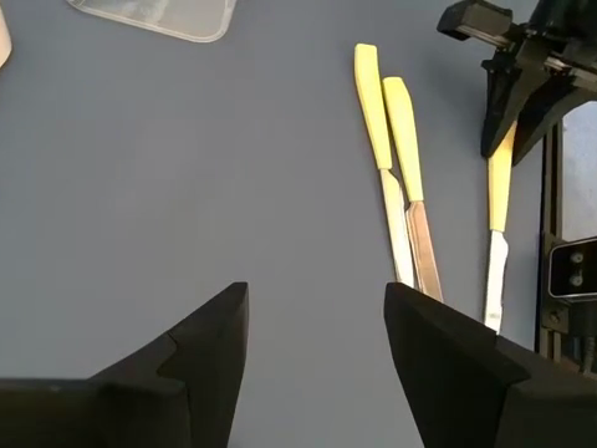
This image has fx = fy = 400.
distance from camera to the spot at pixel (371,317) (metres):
0.28
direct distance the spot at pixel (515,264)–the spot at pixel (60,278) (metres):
0.33
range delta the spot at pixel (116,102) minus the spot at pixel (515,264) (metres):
-0.06
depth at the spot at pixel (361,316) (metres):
0.28
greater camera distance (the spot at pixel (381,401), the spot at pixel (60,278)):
spot at pixel (381,401)
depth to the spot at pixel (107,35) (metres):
0.28
